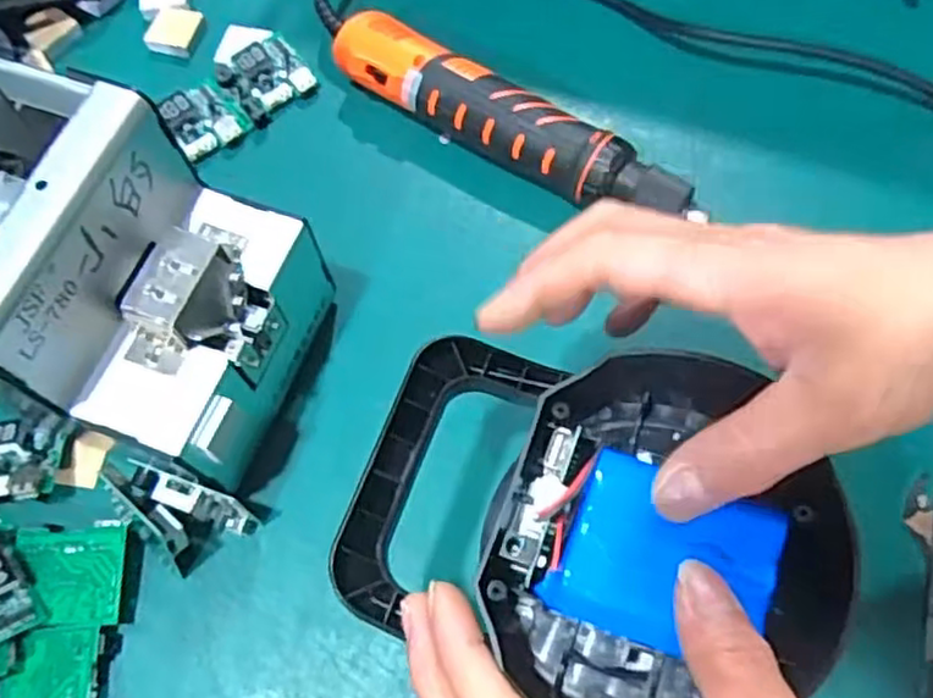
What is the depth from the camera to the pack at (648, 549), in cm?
26.7
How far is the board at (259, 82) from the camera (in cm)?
49.5
